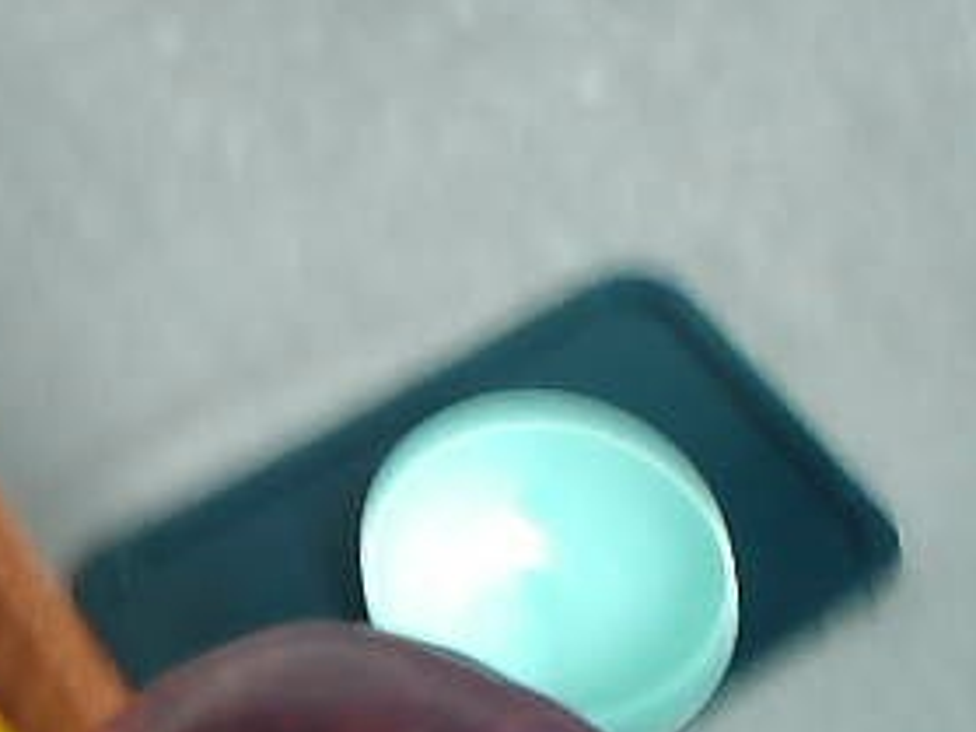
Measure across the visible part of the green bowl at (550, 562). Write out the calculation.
Physical size ≈ 12.7 cm
Edge pixels: (381, 462), (737, 633)
Size in the image = sqrt((737 - 381)^2 + (633 - 462)^2) = 395 px
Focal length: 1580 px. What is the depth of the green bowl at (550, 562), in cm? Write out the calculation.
Distance from the camera = focal length * physical size / size in the image = 1580 * 12.7 / 395 = 50.8 cm
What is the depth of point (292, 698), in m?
0.117
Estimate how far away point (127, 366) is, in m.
0.592
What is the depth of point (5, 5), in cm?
66.6
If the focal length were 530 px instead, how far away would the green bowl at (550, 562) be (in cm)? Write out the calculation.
Distance from the camera = focal length * physical size / size in the image = 530 * 12.7 / 395 = 17.0 cm
